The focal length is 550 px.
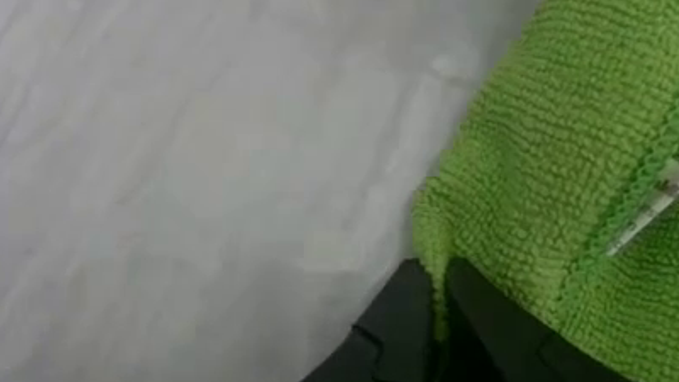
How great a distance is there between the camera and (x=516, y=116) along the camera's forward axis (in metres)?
0.11

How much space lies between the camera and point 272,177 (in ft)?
0.37

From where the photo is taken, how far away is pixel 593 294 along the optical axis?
109 mm

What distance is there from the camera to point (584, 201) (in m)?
0.10

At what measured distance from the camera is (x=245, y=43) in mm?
118

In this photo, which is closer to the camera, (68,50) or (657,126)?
(657,126)

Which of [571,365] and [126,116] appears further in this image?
[126,116]

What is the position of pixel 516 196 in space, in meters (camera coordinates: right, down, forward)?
(0.034, 0.001, 0.102)

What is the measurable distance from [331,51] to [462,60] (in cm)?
2.9

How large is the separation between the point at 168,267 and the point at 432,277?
5.0cm

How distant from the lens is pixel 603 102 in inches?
3.83

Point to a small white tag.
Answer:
[649, 204]

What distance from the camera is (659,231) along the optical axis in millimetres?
111

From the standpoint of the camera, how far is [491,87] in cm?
11.2

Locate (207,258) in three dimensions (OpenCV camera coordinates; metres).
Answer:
(-0.025, 0.013, 0.108)

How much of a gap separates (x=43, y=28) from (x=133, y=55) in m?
0.02

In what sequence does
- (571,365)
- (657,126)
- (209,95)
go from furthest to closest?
(209,95) > (657,126) > (571,365)

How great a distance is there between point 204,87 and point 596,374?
0.294ft
